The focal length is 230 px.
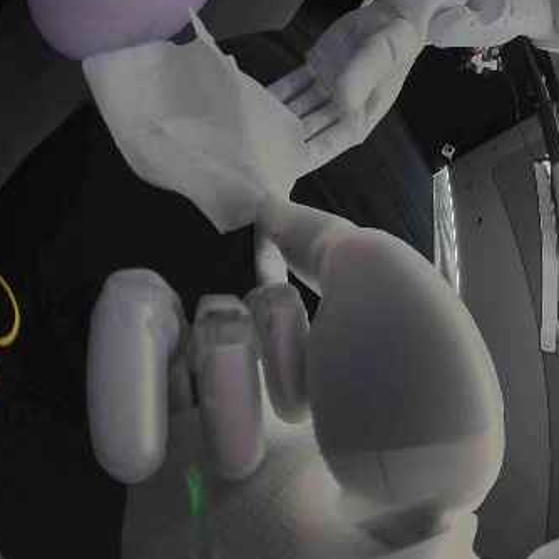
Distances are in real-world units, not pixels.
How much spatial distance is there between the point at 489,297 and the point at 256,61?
184.0 cm

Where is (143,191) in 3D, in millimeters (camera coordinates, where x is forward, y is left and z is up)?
(550, 380, 187)

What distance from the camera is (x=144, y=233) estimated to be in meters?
0.539

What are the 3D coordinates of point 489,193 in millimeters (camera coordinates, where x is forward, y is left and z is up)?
(1453, -1946, 660)

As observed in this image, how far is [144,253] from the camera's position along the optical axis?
529 millimetres

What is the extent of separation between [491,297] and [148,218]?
1.861 meters

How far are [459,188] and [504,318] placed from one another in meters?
1.455

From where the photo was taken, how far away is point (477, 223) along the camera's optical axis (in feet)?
4.739

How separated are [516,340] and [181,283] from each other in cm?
164.7

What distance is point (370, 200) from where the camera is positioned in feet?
4.001

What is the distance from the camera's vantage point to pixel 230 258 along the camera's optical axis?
2.207 ft

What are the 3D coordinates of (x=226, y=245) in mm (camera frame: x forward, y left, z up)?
(675, 160, 82)

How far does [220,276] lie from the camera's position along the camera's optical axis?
643 millimetres

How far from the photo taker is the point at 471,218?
153.4 centimetres

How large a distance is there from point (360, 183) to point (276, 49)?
81.6 cm

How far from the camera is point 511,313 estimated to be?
90.3cm

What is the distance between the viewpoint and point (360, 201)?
115.2 cm

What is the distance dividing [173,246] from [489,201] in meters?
2.383
